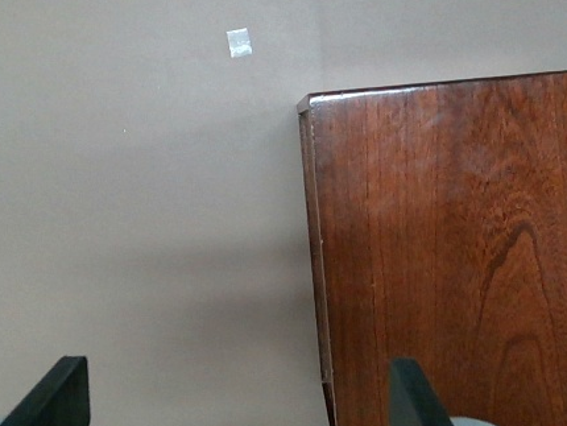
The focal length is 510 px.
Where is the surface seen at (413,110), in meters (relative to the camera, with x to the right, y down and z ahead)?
(0.096, -0.077, 0.378)

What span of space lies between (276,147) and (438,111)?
239mm

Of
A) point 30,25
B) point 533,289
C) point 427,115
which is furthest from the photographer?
point 30,25

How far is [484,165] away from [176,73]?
1.144 feet

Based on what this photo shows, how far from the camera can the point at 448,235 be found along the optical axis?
15.58 inches

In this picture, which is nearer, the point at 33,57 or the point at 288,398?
the point at 33,57

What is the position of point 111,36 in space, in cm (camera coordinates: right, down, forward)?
(-19.4, -19.9, 55.7)

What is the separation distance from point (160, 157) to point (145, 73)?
9.7cm

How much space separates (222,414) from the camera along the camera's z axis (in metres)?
0.635

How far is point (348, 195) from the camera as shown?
387 millimetres

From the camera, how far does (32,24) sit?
1.809ft

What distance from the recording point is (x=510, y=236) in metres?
0.398

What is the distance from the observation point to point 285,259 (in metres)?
0.606

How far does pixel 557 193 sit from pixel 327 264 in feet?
0.603

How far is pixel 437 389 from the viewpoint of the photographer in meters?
0.417

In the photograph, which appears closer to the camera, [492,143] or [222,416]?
[492,143]

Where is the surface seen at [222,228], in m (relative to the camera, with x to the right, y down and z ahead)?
(-0.072, 0.018, 0.597)

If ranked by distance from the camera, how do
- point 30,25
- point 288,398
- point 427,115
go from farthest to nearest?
point 288,398 → point 30,25 → point 427,115

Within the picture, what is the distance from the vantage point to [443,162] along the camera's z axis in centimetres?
38.6

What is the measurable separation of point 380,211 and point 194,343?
33.1 cm

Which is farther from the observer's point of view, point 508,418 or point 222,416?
point 222,416

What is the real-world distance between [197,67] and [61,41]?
0.512 ft

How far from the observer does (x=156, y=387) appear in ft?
2.057
